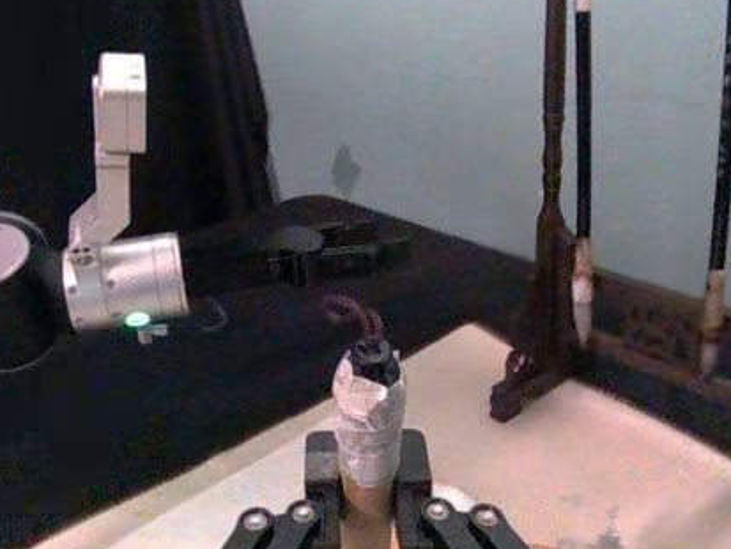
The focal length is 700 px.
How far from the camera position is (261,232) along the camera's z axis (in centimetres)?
92.0

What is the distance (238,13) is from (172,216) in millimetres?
326

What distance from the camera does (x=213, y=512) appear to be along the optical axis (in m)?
0.446

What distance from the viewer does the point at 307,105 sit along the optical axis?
0.977 meters

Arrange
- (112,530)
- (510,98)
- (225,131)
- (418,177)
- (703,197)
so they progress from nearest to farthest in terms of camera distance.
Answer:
(112,530), (703,197), (510,98), (418,177), (225,131)

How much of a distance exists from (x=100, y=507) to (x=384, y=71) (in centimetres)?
56.7

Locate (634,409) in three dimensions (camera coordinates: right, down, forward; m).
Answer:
(0.185, 0.093, 0.494)

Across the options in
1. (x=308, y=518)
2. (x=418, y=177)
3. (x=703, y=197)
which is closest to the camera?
(x=308, y=518)

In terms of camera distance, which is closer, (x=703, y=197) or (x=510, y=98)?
(x=703, y=197)

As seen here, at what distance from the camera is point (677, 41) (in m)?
0.534

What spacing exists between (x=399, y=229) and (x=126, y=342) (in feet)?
1.151

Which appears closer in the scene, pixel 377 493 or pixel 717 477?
pixel 377 493

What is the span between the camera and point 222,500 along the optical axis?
1.491ft

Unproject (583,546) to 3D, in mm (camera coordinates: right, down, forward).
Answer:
(119, 149, 397)

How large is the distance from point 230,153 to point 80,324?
2.208 feet

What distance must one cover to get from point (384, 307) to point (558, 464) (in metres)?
0.258

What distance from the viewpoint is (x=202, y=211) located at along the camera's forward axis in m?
1.093

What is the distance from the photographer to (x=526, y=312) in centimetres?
48.5

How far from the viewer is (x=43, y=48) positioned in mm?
893

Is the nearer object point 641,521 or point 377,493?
point 377,493

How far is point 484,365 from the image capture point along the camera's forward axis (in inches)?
22.24

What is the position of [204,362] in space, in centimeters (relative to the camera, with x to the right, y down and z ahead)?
(-14.5, 7.8, 62.7)

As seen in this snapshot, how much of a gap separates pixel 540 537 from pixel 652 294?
0.156 meters
